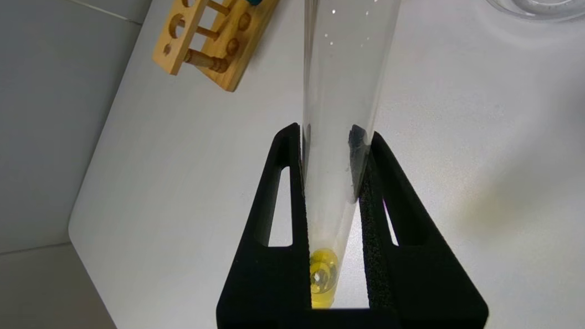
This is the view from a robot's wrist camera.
1. Let me know whether point (x=559, y=34) is farther from the camera than 11 centimeters. Return a boolean.
True
2. Let me know whether point (x=571, y=188) is farther from the camera than 10 centimeters. Return a boolean.
True
3. Let me know whether point (x=492, y=150) is farther from the camera than 59 centimeters. Return a boolean.
False
4. Let me know whether point (x=51, y=20) is farther from the camera than 60 centimeters. Return a boolean.
False
